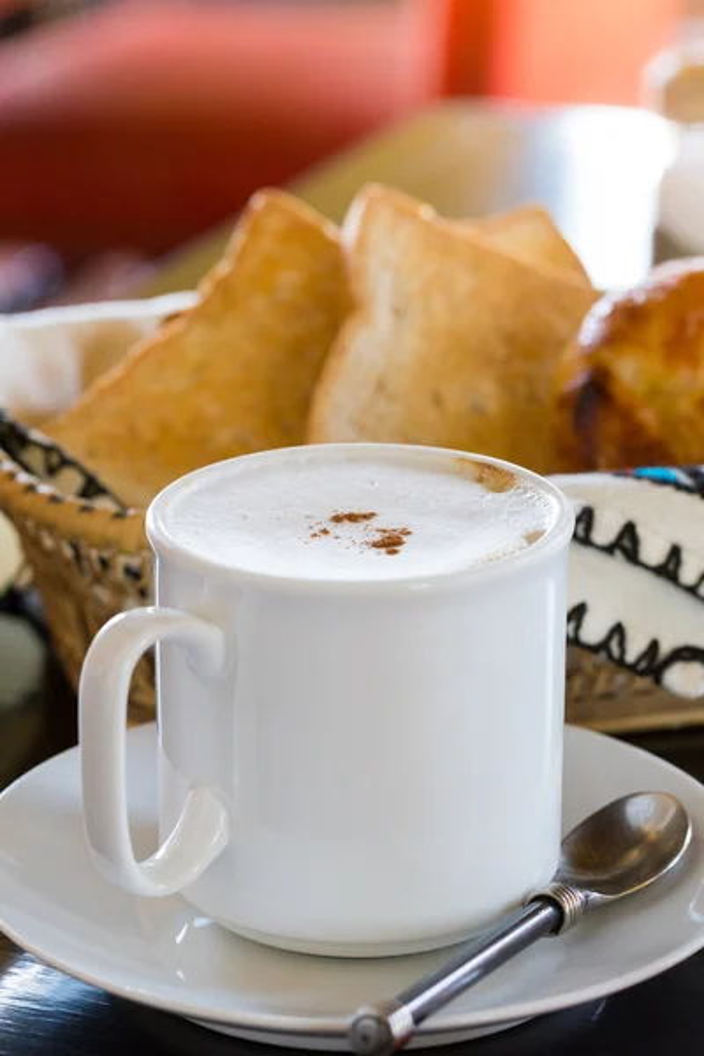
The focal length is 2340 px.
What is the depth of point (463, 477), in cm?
48.7
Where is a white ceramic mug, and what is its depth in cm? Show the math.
Position in the image: (338, 741)
Edge pixels: (85, 766), (560, 720)
Size in the image = √((560 − 85)² + (766 − 720)²) = 477 px
True size ≈ 9.0 cm
Depth = focal length × true size / size in the image = 2340 × 9.0 / 477 = 44.2 cm
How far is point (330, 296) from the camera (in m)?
0.735
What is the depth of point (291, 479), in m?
0.484
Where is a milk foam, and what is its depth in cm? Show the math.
Position in the image: (356, 514)
Edge pixels: (155, 514), (557, 511)
Size in the image = √((557 − 155)² + (514 − 511)²) = 402 px
True size ≈ 8.0 cm
Depth = focal length × true size / size in the image = 2340 × 8.0 / 402 = 46.6 cm
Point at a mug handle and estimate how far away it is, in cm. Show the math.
Position in the image: (111, 755)
Edge pixels: (136, 611), (146, 893)
Size in the image = √((146 − 136)² + (893 − 611)²) = 282 px
True size ≈ 5.2 cm
Depth = focal length × true size / size in the image = 2340 × 5.2 / 282 = 43.1 cm
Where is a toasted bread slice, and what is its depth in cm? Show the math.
Position in the image: (222, 358)
Edge pixels: (106, 481), (335, 231)
Size in the image = √((335 − 106)² + (481 − 231)²) = 339 px
True size ≈ 10.2 cm
Depth = focal length × true size / size in the image = 2340 × 10.2 / 339 = 70.4 cm
